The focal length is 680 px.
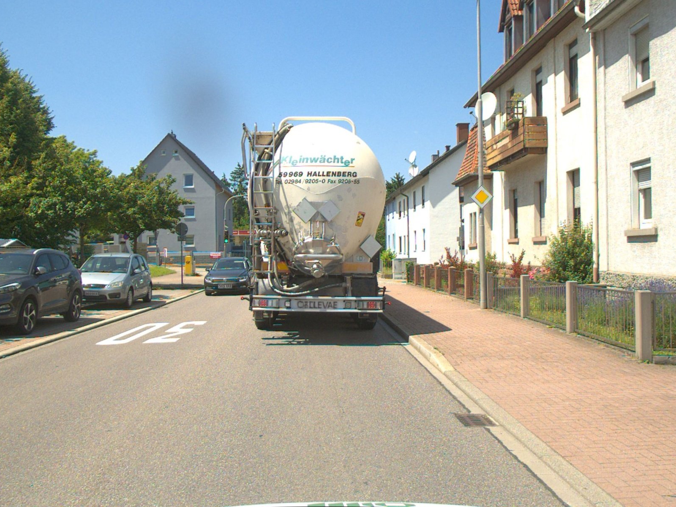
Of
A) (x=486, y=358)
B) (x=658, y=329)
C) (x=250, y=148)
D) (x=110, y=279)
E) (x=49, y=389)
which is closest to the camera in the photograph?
(x=49, y=389)

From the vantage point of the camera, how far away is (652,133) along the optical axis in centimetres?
1472

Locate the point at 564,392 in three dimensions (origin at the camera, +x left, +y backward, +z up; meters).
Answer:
(-2.45, -7.45, -1.43)

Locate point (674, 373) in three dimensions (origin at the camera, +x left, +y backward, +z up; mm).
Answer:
(-4100, -8394, -1389)

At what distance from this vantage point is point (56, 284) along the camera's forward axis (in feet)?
47.7

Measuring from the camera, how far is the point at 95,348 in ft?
38.5

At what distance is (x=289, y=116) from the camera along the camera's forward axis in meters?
12.3

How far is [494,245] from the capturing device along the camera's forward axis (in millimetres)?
27452

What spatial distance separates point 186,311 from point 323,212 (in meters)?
9.78

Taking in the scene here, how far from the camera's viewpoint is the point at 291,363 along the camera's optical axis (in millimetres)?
9651

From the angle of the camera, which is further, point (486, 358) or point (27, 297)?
point (27, 297)

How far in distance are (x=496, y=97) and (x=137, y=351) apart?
18311 mm

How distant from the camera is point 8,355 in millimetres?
11106

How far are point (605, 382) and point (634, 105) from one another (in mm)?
9567

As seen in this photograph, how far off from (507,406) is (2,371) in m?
6.95

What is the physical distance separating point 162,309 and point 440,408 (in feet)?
50.6

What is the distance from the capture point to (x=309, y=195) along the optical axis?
11546mm

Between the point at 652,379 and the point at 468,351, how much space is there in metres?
2.67

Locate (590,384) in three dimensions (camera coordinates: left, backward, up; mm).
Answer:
(-2889, -7878, -1427)

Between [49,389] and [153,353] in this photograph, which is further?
[153,353]

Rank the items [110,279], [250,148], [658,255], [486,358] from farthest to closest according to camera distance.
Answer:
1. [110,279]
2. [658,255]
3. [250,148]
4. [486,358]

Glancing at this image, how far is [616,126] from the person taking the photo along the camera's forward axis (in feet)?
54.0
